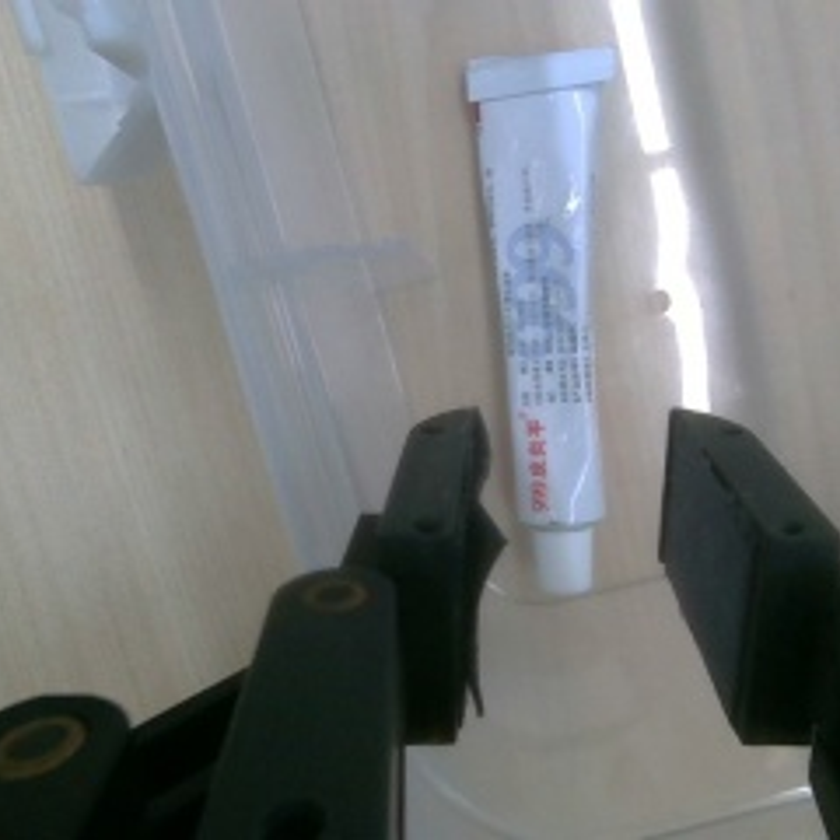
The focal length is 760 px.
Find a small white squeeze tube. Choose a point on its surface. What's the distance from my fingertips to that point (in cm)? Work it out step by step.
Where the fingertips would meet: pixel (562, 464), depth ≈ 11.2 cm
Small white squeeze tube: pixel (544, 299), depth ≈ 17.6 cm
Forward = object depth - fingertip depth = 17.6 - 11.2 = 6.4 cm
Right of the fingertips ≈ 0.1 cm
Down from the fingertips ≈ -3.4 cm
Total distance = √(forward² + right² + down²) = √(6.4² + 0.1² + (-3.4)²) = 7.2 cm
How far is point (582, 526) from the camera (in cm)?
18.1
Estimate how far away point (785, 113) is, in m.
0.188
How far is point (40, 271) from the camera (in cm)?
18.8
